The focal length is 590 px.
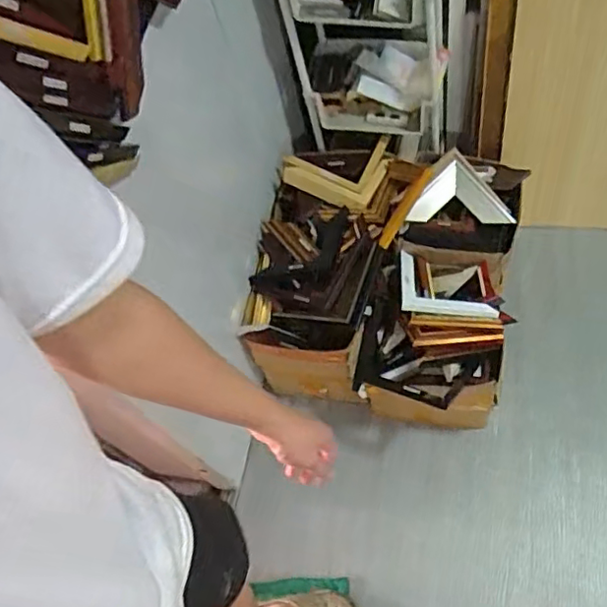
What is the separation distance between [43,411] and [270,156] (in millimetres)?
1148

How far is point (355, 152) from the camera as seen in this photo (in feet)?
4.92

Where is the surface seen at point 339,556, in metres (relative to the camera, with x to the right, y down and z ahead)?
(0.094, 0.574, 1.329)

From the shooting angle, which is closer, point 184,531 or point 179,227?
point 184,531

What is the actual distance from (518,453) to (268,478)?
587 mm

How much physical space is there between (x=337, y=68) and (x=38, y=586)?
4.385ft

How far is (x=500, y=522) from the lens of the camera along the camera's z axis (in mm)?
1242

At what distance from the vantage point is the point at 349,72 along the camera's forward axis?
144.6 cm

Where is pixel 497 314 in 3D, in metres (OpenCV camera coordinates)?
(0.408, 0.022, 1.175)

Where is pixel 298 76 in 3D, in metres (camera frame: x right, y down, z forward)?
(0.012, -0.515, 1.436)

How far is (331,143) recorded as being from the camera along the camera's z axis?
1.52 meters

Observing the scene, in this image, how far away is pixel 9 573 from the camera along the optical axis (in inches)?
12.31

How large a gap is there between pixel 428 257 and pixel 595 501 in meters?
0.67

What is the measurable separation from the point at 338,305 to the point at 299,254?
0.487 ft

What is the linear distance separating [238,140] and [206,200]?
148mm

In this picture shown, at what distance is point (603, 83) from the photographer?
4.711 ft

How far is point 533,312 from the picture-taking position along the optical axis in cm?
150.9

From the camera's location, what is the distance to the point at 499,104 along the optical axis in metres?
1.53

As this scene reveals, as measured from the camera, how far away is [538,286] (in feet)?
5.01
